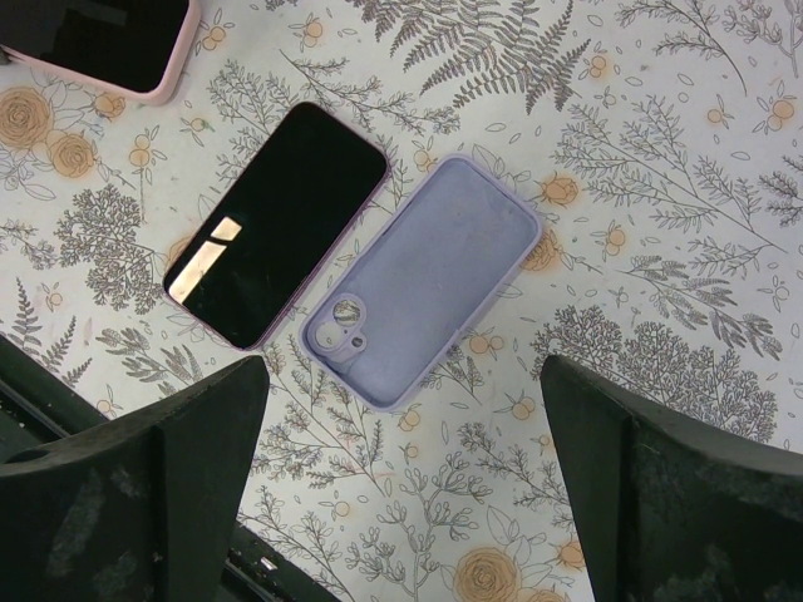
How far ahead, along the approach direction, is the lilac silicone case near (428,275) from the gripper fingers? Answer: Approximately 12.4 cm.
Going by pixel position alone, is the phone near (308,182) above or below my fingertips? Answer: Above.
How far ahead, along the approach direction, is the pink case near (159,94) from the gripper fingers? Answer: Approximately 21.2 cm.
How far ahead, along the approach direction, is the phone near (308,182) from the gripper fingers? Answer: Approximately 16.5 cm.
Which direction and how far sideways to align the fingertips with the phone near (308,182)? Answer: Left 5.7 cm.
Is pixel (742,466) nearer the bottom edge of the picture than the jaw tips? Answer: Yes.
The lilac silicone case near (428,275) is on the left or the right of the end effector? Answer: Right.
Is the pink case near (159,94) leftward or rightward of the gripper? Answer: Left.
